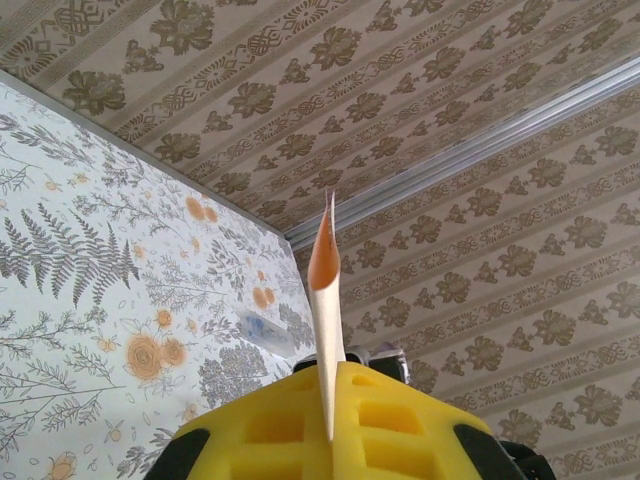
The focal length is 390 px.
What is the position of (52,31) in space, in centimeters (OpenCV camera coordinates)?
(-27.3, -21.0, 38.8)

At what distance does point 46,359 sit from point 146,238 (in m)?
0.191

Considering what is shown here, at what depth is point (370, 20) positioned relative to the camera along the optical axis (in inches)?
19.79

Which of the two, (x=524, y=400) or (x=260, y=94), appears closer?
(x=260, y=94)

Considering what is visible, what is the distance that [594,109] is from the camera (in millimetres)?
795

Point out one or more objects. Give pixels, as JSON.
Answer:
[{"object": "letter", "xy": [326, 300]}]

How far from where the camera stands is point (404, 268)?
2.827 feet

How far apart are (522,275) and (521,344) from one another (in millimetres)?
134

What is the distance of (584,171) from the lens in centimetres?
77.4

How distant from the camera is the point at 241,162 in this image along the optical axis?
26.46 inches

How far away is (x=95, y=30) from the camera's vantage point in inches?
15.78

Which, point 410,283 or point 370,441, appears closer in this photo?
point 370,441

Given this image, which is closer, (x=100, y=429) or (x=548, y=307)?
(x=100, y=429)

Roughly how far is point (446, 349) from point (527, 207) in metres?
0.336

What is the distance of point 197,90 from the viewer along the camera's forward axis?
20.05 inches

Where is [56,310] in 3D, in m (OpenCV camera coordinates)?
(-0.222, 0.058, 0.321)

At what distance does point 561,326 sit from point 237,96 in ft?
2.278

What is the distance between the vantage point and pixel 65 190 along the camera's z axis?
384 mm
